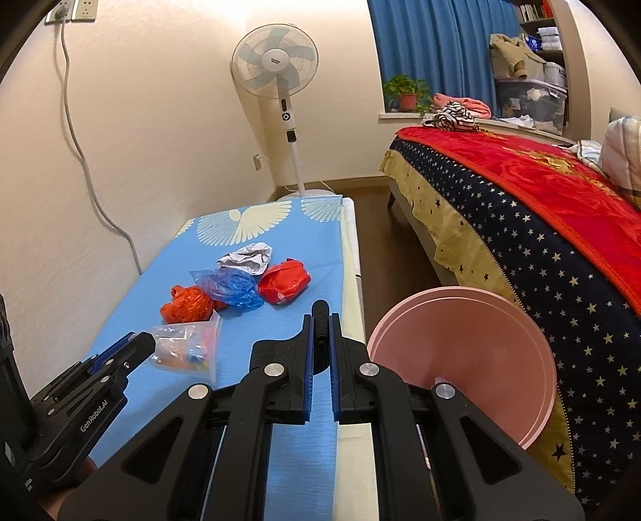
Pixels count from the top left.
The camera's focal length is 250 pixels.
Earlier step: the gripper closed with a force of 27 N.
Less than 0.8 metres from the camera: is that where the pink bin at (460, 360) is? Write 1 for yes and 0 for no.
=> 1
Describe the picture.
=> A black gripper reaches toward a blue-covered table with crumpled plastic bags, beside a pink bin and a bed, with a white fan standing behind.
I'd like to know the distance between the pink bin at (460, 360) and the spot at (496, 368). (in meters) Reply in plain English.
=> Close to 0.075 metres.
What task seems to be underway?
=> The gripper seems to be clearing crumpled plastic bags off the table, perhaps into the bin.
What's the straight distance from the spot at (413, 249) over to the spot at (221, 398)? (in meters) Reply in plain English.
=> Close to 1.088 metres.
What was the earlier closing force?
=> The gripper closed with a force of 27 N.
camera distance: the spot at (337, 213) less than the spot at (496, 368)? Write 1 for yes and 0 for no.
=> 0
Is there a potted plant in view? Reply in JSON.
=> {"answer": "yes"}
